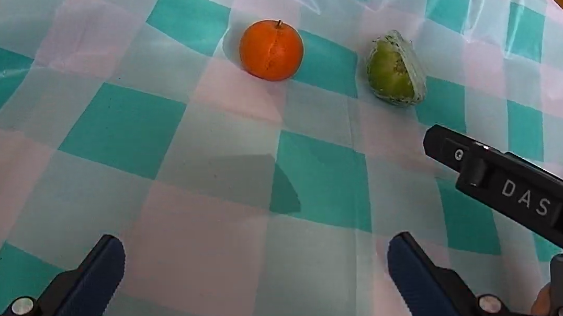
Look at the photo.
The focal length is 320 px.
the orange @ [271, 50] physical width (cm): 4
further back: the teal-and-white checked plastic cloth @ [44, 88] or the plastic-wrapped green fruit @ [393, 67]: plastic-wrapped green fruit
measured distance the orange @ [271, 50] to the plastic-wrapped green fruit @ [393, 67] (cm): 9
